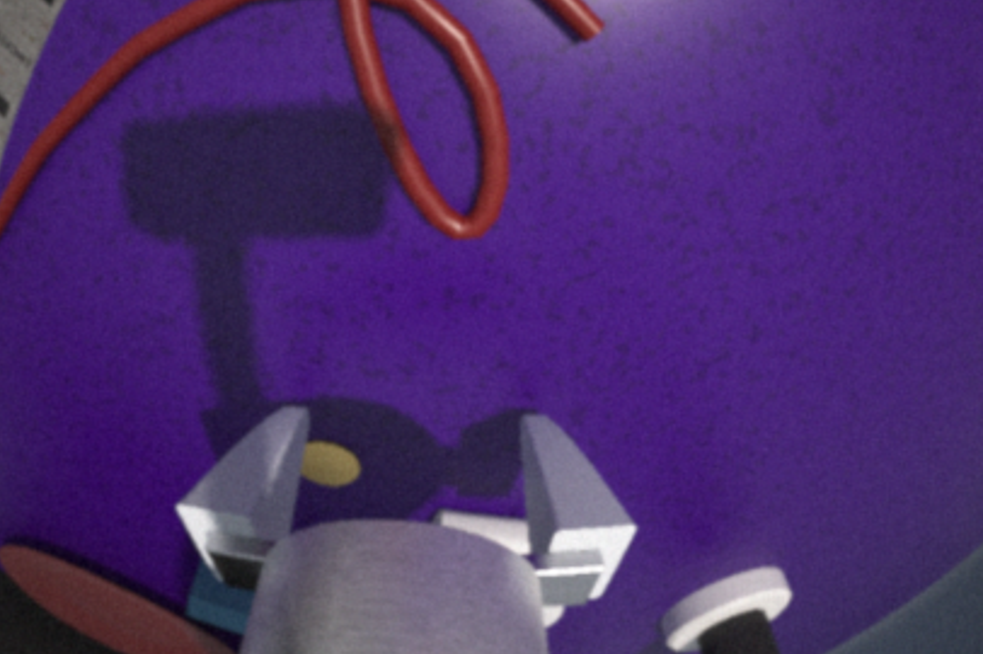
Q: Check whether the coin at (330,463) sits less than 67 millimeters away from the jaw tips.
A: Yes
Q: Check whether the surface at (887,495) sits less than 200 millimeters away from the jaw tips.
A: No
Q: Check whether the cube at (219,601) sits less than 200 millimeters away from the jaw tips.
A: Yes
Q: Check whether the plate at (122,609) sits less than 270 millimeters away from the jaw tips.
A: No
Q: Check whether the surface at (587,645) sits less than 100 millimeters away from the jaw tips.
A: No
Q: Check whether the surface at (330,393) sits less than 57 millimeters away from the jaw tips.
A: Yes
